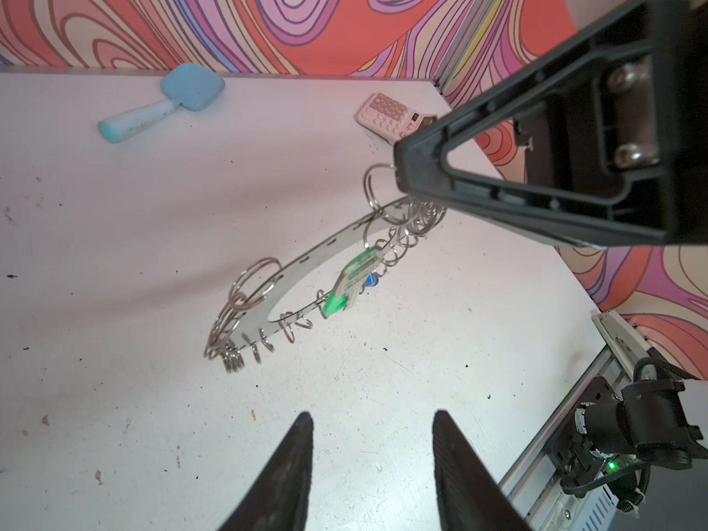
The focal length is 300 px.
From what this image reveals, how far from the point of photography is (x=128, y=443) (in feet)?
0.925

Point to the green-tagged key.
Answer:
[350, 281]

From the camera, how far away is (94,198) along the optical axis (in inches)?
14.42

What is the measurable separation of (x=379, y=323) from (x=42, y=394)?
0.336 meters

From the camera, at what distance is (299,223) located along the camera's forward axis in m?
0.442

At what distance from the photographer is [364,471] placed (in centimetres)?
32.8

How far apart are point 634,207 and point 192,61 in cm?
64.4

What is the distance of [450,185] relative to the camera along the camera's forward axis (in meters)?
0.093

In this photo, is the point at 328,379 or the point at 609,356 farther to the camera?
the point at 609,356

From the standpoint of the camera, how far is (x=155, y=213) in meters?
0.381

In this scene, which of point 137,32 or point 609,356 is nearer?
point 137,32

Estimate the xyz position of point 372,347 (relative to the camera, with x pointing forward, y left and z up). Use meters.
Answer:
(0.394, -0.027, -0.101)

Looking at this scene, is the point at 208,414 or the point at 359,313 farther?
the point at 359,313

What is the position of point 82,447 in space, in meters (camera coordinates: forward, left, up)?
(0.271, 0.229, -0.145)

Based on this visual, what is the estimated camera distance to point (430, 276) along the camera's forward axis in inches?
18.82

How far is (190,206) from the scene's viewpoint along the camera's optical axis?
40.0 cm

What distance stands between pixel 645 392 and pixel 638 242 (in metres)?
0.405

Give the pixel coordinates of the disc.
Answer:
[314,262]

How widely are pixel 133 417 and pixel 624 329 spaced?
0.749 metres
